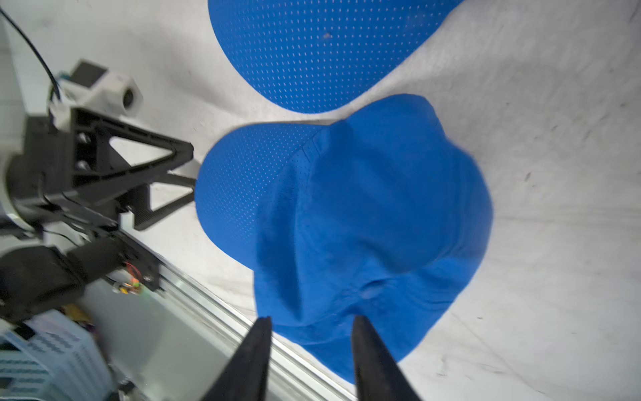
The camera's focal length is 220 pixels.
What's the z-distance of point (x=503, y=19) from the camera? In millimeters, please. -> about 129 millimeters
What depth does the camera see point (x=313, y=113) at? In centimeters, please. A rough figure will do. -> about 19 centimeters
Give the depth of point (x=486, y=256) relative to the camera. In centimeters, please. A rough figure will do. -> about 17 centimeters
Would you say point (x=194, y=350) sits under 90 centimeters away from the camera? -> yes
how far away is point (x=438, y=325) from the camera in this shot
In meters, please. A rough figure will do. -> about 0.20 meters
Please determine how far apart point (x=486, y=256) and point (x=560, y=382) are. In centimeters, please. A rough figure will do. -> about 11 centimeters
